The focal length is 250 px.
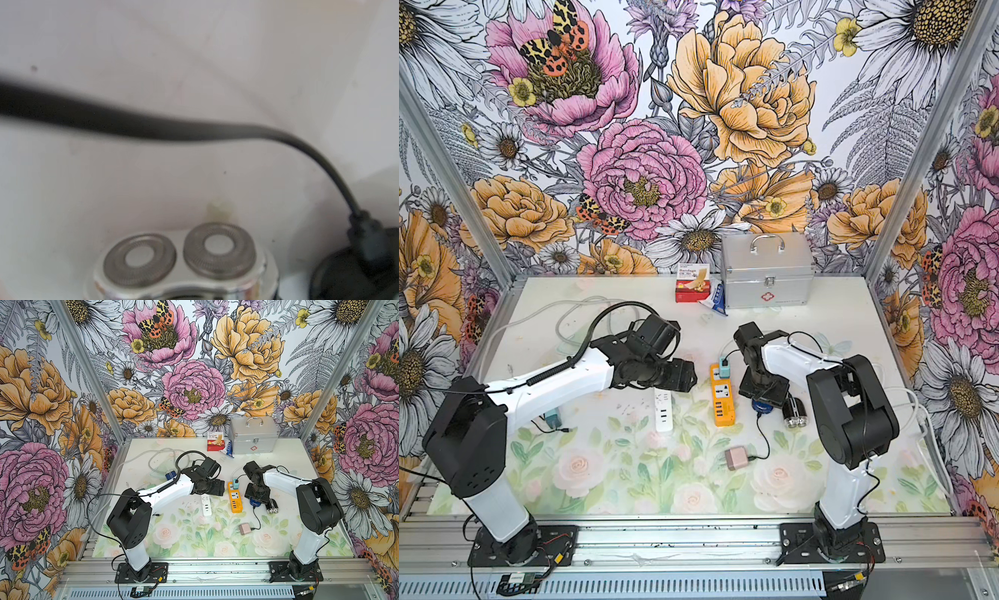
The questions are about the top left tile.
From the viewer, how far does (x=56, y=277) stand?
0.306 feet

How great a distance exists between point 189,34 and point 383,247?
0.285ft

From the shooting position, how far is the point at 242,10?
0.077 m

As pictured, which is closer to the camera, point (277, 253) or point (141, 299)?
point (141, 299)

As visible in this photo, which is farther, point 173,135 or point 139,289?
point 173,135

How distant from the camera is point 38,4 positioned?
0.069 meters

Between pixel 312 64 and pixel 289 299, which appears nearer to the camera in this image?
pixel 312 64

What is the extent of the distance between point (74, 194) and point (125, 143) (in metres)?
0.025

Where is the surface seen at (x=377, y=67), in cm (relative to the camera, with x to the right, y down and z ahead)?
(5.7, -2.5, 8.7)

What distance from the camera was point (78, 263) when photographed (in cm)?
9.3

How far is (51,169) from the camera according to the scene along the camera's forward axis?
0.082 m

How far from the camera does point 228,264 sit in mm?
69

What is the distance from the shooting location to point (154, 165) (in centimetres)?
8.6

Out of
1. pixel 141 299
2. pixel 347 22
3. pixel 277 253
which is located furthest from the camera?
pixel 277 253

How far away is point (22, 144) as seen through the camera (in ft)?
0.256

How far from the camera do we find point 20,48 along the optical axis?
0.071m

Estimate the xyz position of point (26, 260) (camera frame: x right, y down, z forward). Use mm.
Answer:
(-66, 39, 90)

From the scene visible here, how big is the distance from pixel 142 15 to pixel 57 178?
0.056 meters

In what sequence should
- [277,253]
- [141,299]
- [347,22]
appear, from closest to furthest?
[141,299] < [347,22] < [277,253]

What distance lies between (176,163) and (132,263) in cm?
3.3

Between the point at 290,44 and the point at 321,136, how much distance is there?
0.102 feet

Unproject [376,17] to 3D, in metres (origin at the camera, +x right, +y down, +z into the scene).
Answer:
(0.054, -0.037, 0.083)

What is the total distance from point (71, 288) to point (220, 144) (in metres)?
0.079
